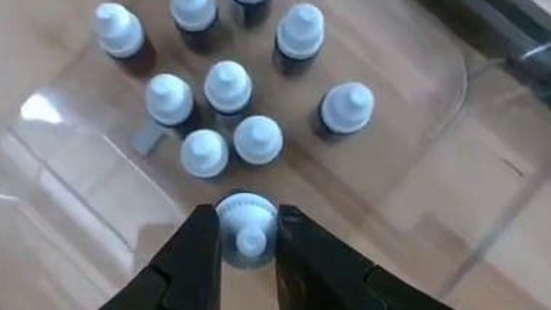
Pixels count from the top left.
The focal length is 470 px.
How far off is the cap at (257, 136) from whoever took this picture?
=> 0.169 m.
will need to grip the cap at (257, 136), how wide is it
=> 0.017 m.
